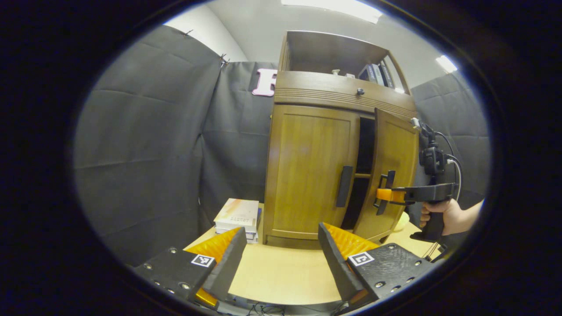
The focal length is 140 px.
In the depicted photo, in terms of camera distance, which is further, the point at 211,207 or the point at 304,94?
the point at 211,207

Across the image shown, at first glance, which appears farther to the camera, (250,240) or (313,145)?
(250,240)

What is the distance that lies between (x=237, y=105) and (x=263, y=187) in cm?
73.8

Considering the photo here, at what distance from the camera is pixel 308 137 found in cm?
43.4

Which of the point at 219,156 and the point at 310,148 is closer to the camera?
the point at 310,148

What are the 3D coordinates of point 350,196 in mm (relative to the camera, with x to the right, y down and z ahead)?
(246, 144, 433)

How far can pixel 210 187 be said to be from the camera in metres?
0.95

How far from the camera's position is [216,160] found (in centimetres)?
95.3

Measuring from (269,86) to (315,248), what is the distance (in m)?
1.28

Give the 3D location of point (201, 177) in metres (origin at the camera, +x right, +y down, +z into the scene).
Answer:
(-0.591, 0.144, 0.923)

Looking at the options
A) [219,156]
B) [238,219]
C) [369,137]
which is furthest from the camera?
[219,156]

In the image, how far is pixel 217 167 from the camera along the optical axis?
0.96m

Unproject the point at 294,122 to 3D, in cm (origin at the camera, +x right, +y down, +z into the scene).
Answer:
(4.5, -13.8, 43.3)

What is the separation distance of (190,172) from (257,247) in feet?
2.14

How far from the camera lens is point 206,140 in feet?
3.02

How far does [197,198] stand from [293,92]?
3.098ft

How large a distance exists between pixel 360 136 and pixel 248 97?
916 millimetres

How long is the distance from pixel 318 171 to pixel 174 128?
81.2cm

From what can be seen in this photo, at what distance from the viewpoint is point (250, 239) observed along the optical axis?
53.1 centimetres

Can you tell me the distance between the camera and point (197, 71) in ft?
2.30

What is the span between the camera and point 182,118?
68.1 centimetres

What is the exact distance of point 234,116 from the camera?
970 millimetres

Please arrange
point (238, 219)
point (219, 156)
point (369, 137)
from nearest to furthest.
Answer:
point (369, 137), point (238, 219), point (219, 156)
